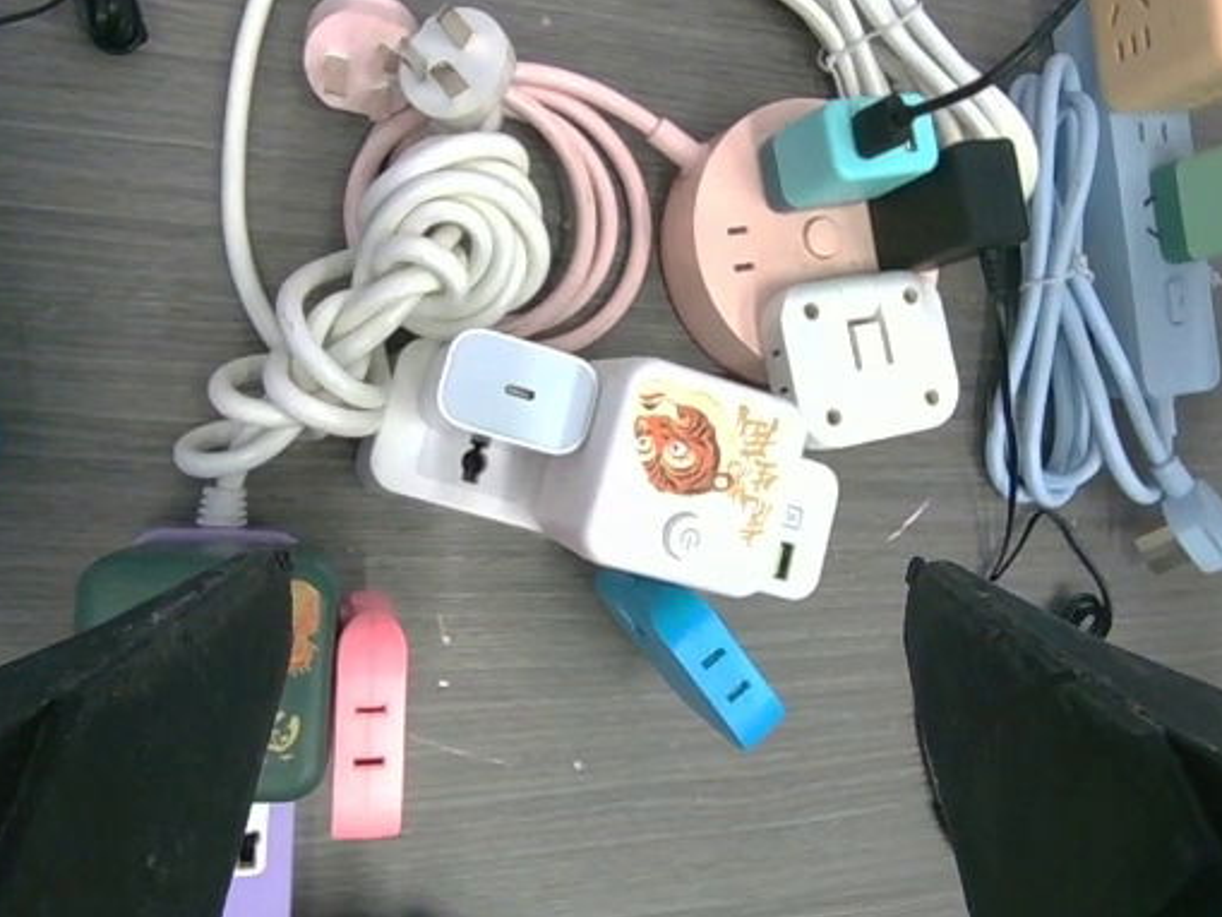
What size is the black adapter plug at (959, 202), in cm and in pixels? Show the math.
True size ≈ 5.0 cm
Edges: (873, 220), (1022, 190)
Size in pixels = √((1022 - 873)² + (220 - 190)²) = 152 px
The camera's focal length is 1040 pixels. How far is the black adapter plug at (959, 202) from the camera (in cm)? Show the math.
Depth = focal length × true size / size in pixels = 1040 × 5.0 / 152 = 34.2 cm
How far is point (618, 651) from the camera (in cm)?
36.5
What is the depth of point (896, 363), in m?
0.353
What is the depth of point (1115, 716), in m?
0.087
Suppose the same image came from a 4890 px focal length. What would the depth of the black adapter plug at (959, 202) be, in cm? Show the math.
Depth = focal length × true size / size in pixels = 4890 × 5.0 / 152 = 160.9 cm
